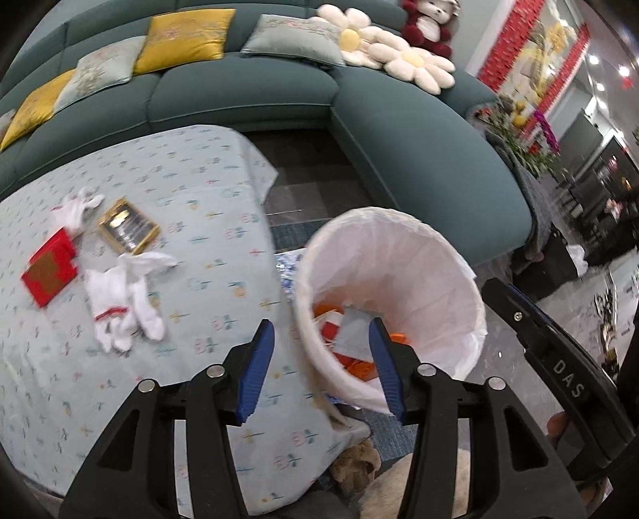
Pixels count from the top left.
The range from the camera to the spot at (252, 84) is 0.665 m.
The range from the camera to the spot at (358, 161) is 0.779 m.
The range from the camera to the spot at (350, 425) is 0.240 m.
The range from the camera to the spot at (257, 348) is 0.093 m.
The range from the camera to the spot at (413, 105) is 0.759 m.
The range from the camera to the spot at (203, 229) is 0.272 m.
